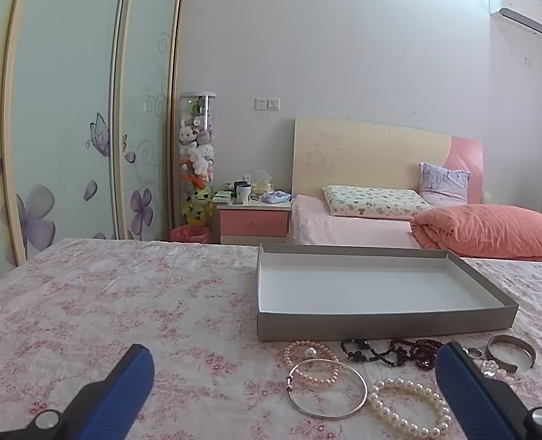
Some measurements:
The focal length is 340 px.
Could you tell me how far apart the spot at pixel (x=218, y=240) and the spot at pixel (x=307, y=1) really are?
1.82m
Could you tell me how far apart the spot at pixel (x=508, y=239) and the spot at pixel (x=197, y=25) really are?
2.35m
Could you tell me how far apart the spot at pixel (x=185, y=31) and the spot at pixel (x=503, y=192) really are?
2.81m
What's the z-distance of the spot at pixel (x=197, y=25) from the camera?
2.15m
